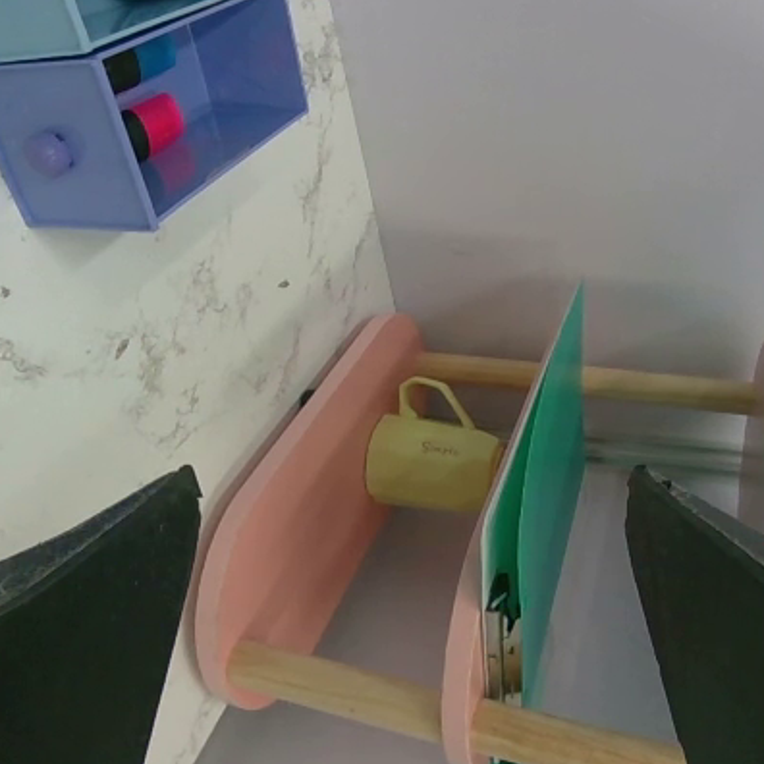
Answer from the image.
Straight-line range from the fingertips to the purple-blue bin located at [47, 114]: 26.5 cm.
